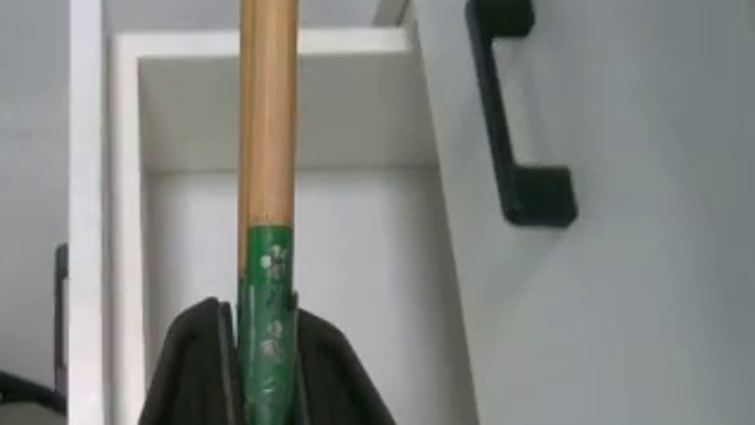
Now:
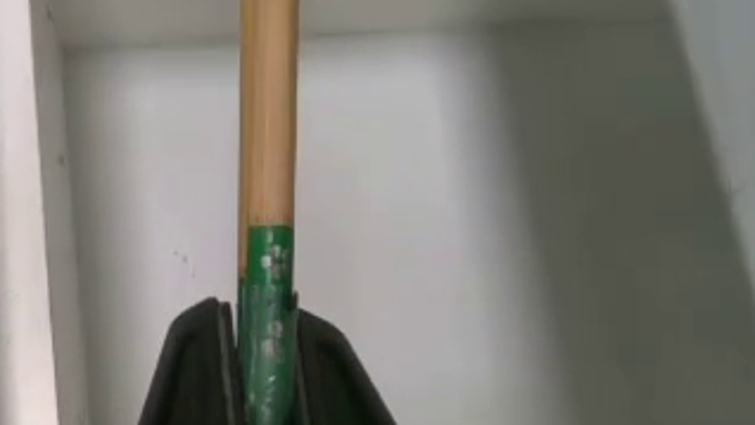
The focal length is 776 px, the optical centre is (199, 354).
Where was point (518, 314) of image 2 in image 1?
[438, 344]
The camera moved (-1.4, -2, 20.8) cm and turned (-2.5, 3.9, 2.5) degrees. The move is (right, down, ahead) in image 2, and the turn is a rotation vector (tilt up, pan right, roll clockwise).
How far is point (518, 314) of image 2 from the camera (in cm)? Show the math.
In image 1: (438, 344)
Lens distortion: small
With the camera's turn undone = (438, 344) rotated by (2.5, -3.9, -2.5) degrees = (380, 301)
Shift in x = 380 − 518 = -138 px
Pixels from centre = 380 − 199 = 181 px
Depth = (focal length × move right − pixels from centre × move ahead) ÷ shift = (776 × (-1.4) − 181 × 20.8) ÷ (-138) = (-1086.4 − 3764.8) ÷ (-138) = -4851.2 ÷ (-138) = 35.2 cm
